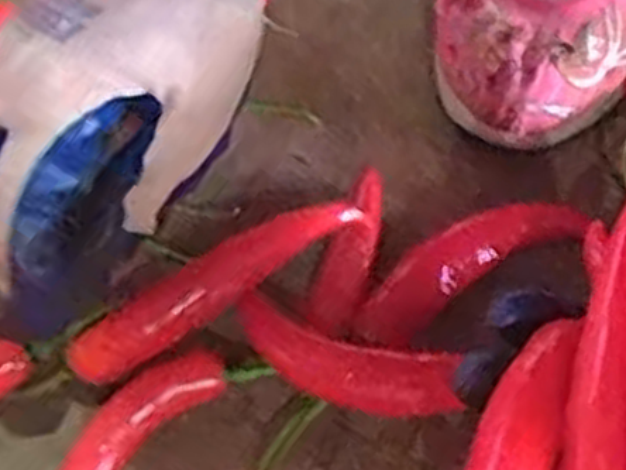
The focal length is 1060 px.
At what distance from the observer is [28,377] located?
400 mm

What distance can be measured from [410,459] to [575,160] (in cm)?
15.5

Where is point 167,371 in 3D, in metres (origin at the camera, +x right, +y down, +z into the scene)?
(-0.051, 0.049, 0.389)

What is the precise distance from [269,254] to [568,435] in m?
0.17

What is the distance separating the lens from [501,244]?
1.342ft

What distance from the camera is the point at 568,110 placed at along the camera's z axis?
42.1 centimetres

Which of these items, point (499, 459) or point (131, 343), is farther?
point (131, 343)

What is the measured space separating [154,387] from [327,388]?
0.06 meters

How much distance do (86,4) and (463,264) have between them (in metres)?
0.16

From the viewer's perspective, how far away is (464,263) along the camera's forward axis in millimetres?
404

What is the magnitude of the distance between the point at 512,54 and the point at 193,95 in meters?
0.15

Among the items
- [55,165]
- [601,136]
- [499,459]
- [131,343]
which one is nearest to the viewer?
[499,459]

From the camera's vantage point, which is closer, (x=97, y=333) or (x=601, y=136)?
(x=97, y=333)

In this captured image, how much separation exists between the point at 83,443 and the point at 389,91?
0.20 m

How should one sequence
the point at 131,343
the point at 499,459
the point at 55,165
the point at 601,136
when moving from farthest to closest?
the point at 601,136 > the point at 131,343 > the point at 55,165 > the point at 499,459

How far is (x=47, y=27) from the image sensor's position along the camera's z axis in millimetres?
336

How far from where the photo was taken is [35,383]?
1.313 feet

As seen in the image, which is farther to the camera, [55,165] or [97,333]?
[97,333]

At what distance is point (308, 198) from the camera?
17.71 inches

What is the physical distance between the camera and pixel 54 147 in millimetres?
333

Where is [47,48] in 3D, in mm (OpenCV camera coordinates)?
(-78, -55, 333)

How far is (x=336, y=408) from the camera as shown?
38.2 cm

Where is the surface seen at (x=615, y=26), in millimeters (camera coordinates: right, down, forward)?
(123, -85, 424)
